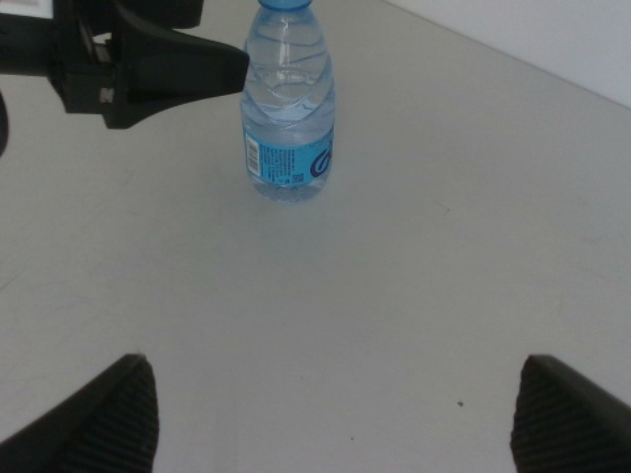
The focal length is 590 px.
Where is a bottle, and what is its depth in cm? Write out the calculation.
Position in the image: (288, 91)
Endpoints: (242, 101), (334, 101)
Apparent span = 334 - 242 = 92 px
Real span: about 6.1 cm
Depth = focal length * real span / apparent span = 590 * 6.1 / 92 = 39.1 cm
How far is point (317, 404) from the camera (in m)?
0.358
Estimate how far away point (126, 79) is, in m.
0.274
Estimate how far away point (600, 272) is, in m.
0.419
